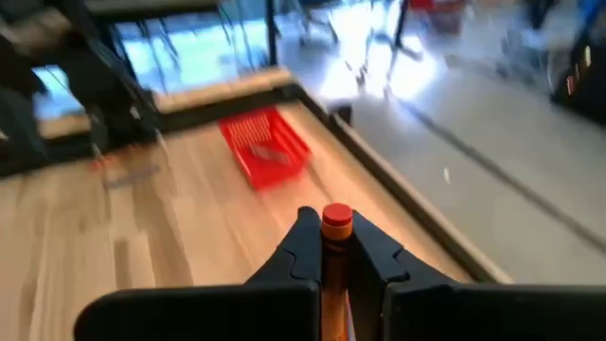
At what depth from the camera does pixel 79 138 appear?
1.871 feet

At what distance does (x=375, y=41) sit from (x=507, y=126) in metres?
1.731

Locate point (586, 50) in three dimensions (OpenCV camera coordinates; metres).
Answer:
(2.029, -0.874, 2.224)

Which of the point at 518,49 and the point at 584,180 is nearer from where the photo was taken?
the point at 584,180

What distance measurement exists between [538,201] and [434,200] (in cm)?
59.1

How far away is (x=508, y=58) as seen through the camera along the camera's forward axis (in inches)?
119.88

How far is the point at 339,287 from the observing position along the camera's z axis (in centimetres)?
8.9

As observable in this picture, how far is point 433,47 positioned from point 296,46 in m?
1.455

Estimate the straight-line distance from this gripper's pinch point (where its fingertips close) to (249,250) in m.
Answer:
0.343

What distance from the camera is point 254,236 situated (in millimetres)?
443

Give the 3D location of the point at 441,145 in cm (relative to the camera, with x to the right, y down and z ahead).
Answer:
(88.7, -16.6, 204.6)

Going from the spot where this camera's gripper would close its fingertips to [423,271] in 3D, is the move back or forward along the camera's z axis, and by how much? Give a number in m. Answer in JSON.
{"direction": "back", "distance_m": 0.045}

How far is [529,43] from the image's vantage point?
3095mm

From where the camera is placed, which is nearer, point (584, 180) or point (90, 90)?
point (90, 90)

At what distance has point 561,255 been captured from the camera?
1.443m

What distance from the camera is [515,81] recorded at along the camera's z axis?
2.734m

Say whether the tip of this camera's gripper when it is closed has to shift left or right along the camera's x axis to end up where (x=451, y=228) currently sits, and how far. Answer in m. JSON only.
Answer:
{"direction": "right", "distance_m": 0.194}

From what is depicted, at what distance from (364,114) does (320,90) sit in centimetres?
46.1

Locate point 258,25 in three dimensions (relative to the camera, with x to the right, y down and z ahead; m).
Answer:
(-0.544, -1.572, 3.309)

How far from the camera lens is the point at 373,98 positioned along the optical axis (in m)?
2.486

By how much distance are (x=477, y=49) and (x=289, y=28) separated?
203.1cm

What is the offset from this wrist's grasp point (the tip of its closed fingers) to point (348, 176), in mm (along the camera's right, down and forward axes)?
(59, -7, 428)

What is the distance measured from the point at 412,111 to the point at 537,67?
154.3 centimetres

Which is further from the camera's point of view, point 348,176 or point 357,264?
point 348,176

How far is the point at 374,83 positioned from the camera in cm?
267.3

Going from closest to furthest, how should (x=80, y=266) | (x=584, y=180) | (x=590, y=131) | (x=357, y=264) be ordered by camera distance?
(x=357, y=264)
(x=80, y=266)
(x=584, y=180)
(x=590, y=131)

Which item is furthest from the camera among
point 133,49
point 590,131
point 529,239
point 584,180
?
point 133,49
